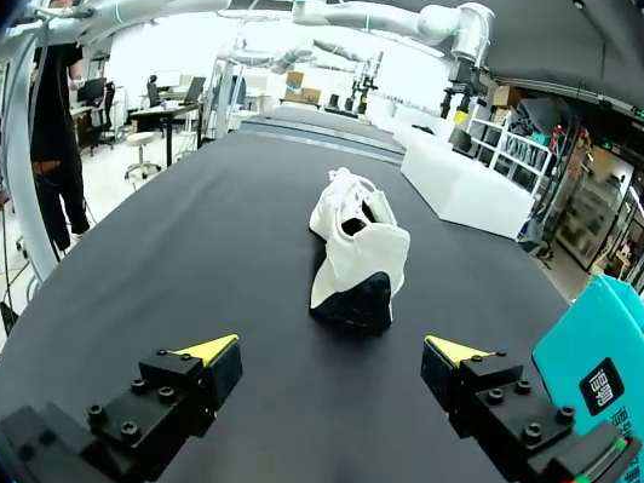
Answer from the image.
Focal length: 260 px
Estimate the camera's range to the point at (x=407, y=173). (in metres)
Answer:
0.808 metres
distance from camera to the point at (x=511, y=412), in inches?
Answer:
1.7 inches
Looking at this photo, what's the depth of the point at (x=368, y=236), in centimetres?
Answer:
21.1 centimetres
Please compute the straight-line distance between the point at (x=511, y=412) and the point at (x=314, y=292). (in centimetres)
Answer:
24.7 centimetres
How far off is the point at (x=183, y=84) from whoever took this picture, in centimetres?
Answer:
379.7 centimetres
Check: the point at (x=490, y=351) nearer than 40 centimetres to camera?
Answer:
Yes
